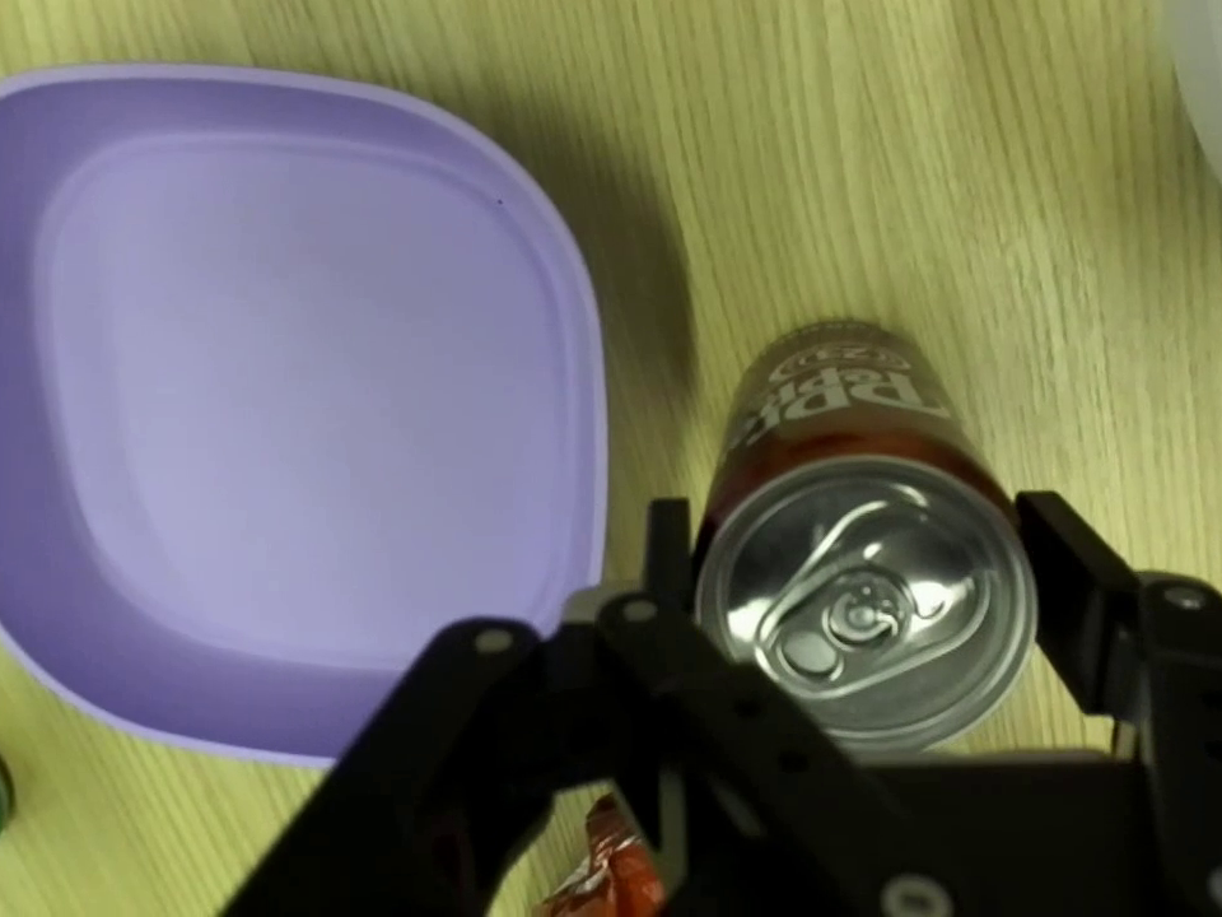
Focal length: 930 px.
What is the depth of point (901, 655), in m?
0.152
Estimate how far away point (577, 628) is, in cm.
12.3
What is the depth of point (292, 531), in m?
0.275
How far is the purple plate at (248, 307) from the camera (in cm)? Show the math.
Real size ≈ 18.5 cm
Edge pixels: (251, 70), (251, 757)
Size in the image = 757 − 70 = 687 px
Distance from the camera = focal length × real size / size in the image = 930 × 18.5 / 687 = 25.0 cm
